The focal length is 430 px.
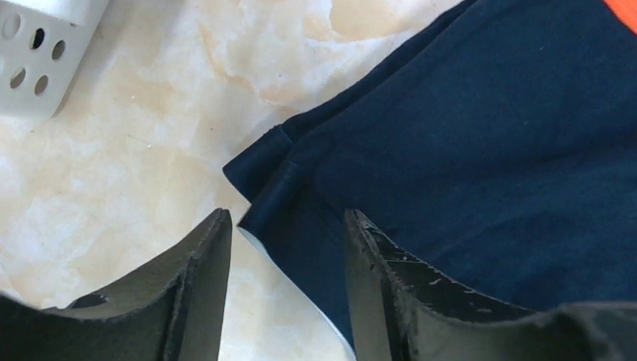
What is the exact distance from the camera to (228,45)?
0.18 metres

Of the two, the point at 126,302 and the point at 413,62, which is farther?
the point at 413,62

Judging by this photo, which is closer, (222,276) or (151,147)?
(222,276)

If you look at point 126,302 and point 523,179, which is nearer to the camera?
point 126,302

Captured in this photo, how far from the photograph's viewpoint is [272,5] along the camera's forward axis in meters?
0.18

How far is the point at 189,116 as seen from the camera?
17.9 cm

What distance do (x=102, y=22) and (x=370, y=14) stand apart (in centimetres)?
11.6

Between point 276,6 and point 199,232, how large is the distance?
0.11 meters

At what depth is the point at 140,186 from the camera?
7.03 inches

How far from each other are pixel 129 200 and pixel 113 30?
0.07 m

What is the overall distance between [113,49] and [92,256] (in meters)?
0.09

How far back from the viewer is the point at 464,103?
17.3cm

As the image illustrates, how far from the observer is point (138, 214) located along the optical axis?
0.587 feet

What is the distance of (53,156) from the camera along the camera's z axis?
0.17 m

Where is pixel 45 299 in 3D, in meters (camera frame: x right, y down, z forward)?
(-0.118, 0.052, 0.177)

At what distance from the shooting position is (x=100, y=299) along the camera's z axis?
0.07m

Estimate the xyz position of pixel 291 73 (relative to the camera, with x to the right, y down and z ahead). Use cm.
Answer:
(-1.2, -4.6, 18.2)

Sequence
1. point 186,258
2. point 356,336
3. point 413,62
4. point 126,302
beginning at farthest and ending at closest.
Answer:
point 413,62, point 356,336, point 186,258, point 126,302

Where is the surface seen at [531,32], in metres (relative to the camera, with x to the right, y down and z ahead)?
(0.085, -0.059, 0.174)

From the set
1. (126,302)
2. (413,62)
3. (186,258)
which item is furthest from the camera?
(413,62)

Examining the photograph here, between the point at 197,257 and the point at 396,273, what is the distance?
4.5cm

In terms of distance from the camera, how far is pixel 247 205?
7.19 inches

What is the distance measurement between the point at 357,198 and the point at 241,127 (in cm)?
5.8
